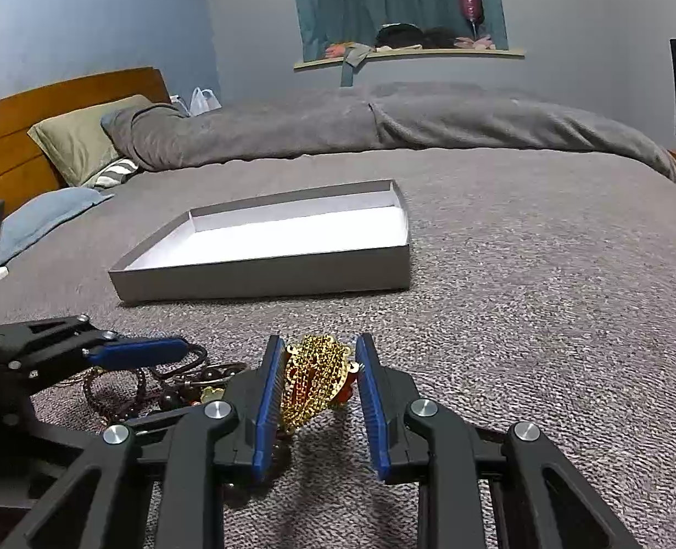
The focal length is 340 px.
(1) Is the distance from the camera to the spot at pixel (454, 244) greater than the distance to the spot at pixel (212, 317)? True or false?
Solution: True
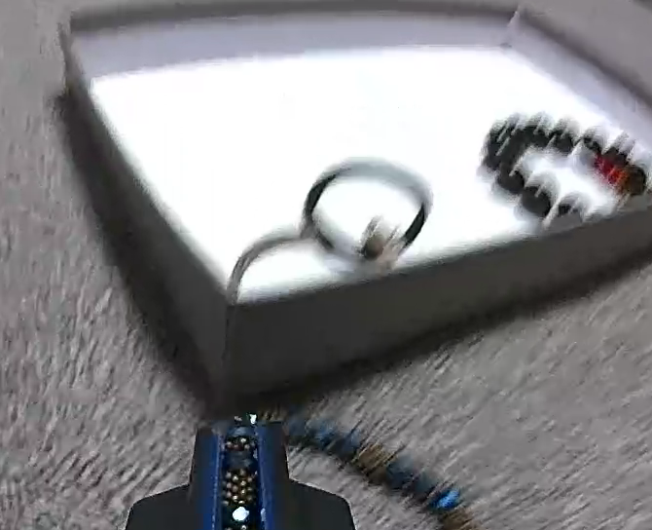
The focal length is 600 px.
(2) Is the distance from the camera to the spot at pixel (561, 496) greater than the distance to the spot at pixel (44, 31)? True or false?
Solution: False
